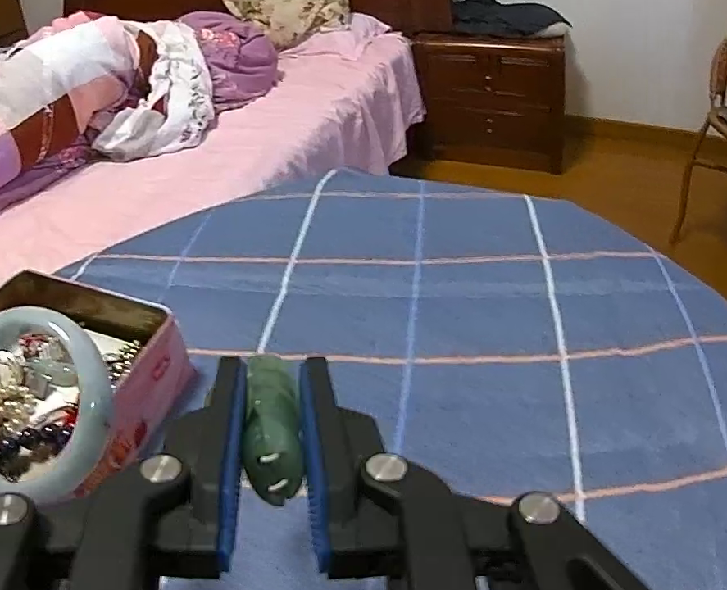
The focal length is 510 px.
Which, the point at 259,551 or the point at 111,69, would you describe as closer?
the point at 259,551

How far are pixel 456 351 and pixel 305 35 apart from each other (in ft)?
5.081

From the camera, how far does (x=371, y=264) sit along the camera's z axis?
36.0cm

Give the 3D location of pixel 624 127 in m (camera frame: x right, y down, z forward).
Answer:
(1.132, -0.652, 1.826)

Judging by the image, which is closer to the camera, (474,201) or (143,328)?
(143,328)

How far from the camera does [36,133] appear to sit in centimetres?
82.9

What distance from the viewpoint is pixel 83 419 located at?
140 mm

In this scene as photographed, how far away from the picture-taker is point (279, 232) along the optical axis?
39.7 centimetres

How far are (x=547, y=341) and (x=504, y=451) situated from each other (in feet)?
0.267

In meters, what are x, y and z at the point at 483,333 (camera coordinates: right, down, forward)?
(0.074, 0.024, 0.302)

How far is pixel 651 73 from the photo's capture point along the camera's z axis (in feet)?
5.443

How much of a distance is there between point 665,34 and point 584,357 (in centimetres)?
196.6

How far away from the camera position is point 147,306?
10.93 inches

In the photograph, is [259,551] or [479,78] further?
[479,78]

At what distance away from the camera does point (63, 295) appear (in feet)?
1.011

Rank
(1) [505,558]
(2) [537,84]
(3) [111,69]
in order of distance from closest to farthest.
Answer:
(1) [505,558], (3) [111,69], (2) [537,84]

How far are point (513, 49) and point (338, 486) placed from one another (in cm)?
168.8

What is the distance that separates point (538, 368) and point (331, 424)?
213mm

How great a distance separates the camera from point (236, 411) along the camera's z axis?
9.8cm

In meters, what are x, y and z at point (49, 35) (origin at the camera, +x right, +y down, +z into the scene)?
(-0.679, -0.575, 0.845)

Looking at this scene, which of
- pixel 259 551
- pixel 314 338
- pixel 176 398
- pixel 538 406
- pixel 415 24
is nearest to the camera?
pixel 259 551

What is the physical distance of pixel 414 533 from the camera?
0.219 feet

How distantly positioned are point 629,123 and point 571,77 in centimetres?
31.9
